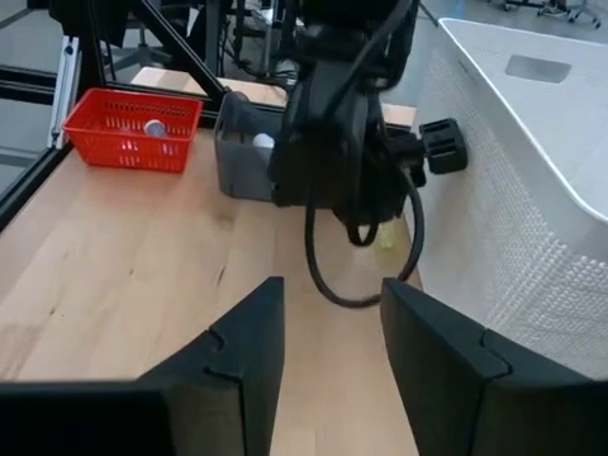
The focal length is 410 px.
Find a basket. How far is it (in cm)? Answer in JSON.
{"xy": [112, 114], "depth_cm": 55.1}
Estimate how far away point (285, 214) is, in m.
0.49
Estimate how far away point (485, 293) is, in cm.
29.9
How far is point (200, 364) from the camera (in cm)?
6.3
